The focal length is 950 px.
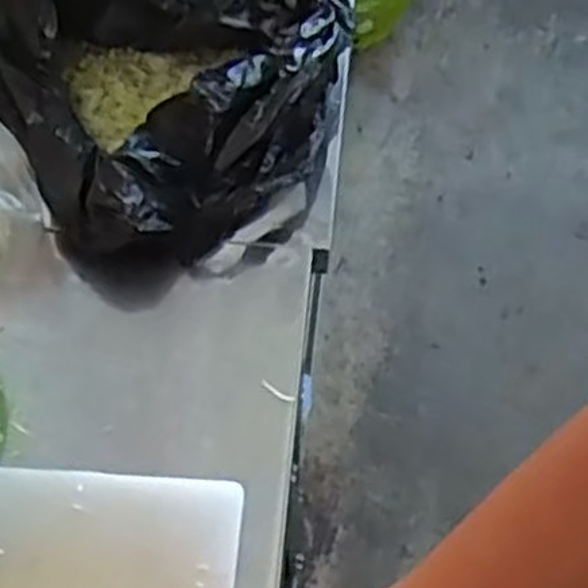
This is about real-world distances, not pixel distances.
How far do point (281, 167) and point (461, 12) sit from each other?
1.272 m

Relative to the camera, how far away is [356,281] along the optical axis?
1.582 metres

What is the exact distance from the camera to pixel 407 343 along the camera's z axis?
4.970 ft

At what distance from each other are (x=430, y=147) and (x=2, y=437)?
47.45 inches

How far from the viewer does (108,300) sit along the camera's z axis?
689mm

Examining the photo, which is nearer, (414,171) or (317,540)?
(317,540)

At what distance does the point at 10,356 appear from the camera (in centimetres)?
65.3

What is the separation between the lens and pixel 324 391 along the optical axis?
147.0cm

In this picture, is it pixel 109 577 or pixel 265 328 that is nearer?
pixel 109 577

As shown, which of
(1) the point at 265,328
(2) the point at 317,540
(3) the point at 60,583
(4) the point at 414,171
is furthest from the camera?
(4) the point at 414,171

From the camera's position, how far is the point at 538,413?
144.9 cm

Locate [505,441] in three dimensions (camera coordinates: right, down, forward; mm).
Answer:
(316, 222, 1436)

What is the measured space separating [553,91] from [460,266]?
0.416 m

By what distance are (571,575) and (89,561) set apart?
1.018 feet

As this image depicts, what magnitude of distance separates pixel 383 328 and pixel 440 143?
37.7cm

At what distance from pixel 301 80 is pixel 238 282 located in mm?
156

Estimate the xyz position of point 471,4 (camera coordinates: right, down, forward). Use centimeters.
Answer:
(33.9, -55.5, 184.4)

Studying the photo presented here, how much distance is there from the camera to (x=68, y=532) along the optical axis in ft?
1.906

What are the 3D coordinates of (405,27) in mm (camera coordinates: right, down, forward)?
(212, -510, 1835)

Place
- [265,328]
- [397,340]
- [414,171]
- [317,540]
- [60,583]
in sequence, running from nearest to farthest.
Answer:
1. [60,583]
2. [265,328]
3. [317,540]
4. [397,340]
5. [414,171]

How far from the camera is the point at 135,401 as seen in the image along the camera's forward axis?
2.074 feet

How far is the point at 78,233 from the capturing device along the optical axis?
655 mm

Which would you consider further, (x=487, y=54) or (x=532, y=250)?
(x=487, y=54)
